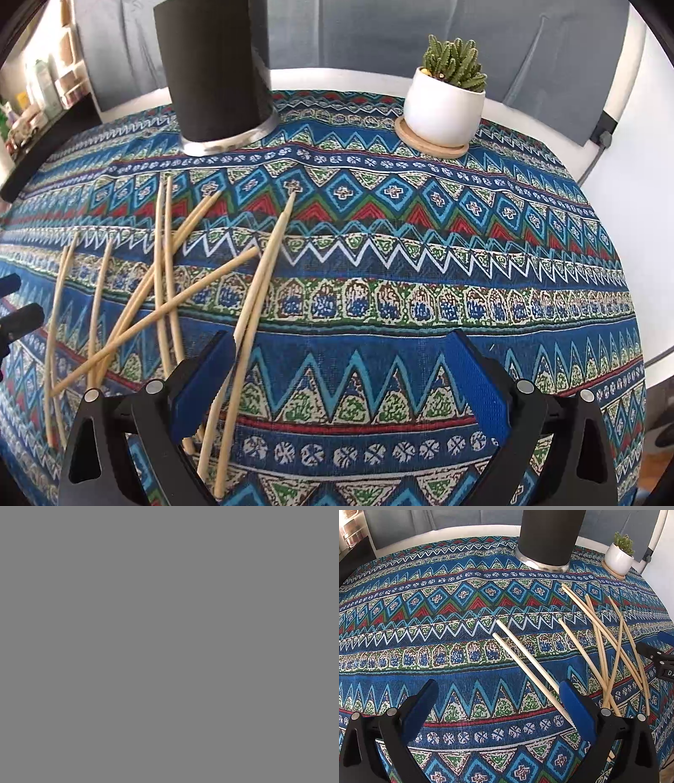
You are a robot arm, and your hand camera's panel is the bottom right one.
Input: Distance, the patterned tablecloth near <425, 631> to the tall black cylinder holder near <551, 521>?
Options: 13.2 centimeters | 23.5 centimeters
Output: 23.5 centimeters
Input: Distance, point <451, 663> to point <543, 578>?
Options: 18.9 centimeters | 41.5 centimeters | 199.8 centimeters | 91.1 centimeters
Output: 18.9 centimeters
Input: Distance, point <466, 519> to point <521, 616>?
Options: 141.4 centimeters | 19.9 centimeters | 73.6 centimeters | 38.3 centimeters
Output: 38.3 centimeters
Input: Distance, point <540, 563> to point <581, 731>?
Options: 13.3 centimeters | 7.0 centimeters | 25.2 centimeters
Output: 25.2 centimeters
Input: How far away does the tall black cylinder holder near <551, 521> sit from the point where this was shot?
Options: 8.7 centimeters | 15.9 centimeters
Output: 15.9 centimeters
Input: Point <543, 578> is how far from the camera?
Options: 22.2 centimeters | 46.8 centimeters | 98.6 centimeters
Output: 22.2 centimeters
